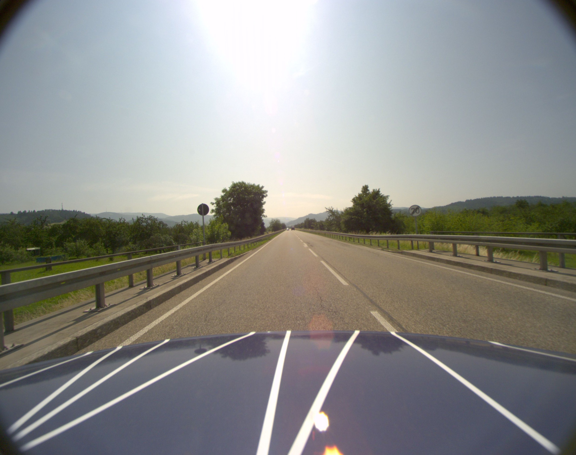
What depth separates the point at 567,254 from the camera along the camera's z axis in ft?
14.6

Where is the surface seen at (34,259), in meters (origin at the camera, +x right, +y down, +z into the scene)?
(-45.69, 5.27, 36.24)

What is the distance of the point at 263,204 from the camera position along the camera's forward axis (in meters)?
34.1

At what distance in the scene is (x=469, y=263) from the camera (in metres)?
7.28

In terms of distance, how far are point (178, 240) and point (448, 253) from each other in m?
49.0

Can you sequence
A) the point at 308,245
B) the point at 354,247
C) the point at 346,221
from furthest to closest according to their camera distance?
the point at 346,221
the point at 308,245
the point at 354,247

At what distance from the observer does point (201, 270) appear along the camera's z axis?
7789 millimetres

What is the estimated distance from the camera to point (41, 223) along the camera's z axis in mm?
51606

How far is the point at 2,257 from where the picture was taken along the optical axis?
108 feet

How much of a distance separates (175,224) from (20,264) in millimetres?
24512

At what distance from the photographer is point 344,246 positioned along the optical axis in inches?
738

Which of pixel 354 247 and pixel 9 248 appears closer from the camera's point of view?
pixel 354 247

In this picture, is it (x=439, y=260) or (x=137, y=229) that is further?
(x=137, y=229)

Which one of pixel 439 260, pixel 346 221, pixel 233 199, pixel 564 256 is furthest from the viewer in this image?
pixel 233 199

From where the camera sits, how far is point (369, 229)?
29.6 m

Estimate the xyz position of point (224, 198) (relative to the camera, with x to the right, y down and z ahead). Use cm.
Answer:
(-974, -473, 3041)

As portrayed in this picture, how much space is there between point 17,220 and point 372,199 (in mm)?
83143

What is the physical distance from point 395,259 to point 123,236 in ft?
195

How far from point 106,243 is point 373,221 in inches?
2228

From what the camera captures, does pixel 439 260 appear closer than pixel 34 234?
Yes

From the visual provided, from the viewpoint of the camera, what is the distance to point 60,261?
3442 centimetres

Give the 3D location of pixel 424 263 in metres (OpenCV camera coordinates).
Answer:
(5.68, 1.39, 8.48)

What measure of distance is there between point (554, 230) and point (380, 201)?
27472 millimetres
